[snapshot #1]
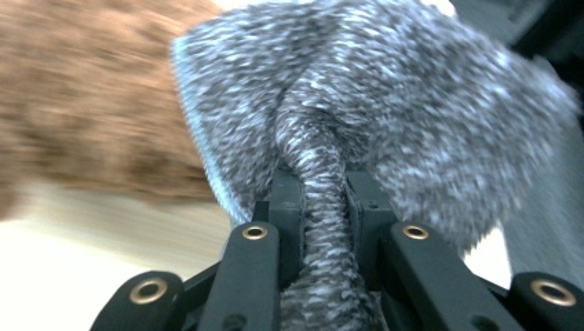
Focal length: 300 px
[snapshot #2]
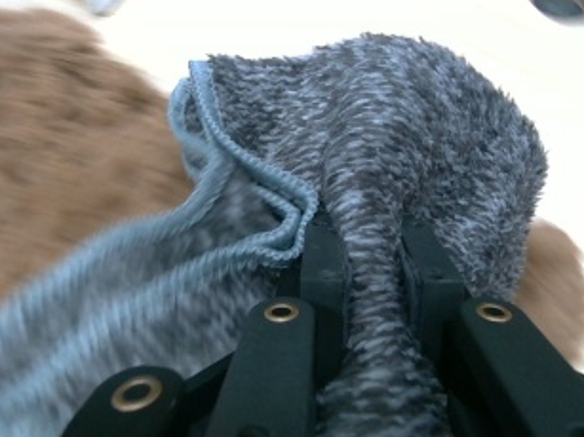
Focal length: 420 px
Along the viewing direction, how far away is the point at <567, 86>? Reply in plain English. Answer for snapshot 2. The point at <567, 86> has a depth from the camera of 24.0 centimetres.
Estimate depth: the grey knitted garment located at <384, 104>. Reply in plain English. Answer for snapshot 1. The grey knitted garment located at <384, 104> appears at a camera distance of 9.0 centimetres.
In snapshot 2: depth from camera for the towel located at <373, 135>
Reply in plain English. The z-distance from the camera to the towel located at <373, 135> is 9.6 centimetres.
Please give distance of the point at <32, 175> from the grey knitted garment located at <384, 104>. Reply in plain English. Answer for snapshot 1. The Euclidean distance from the point at <32, 175> to the grey knitted garment located at <384, 104> measures 22.6 centimetres.
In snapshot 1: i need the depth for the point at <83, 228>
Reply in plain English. The distance between the lens and the point at <83, 228> is 18.3 centimetres.
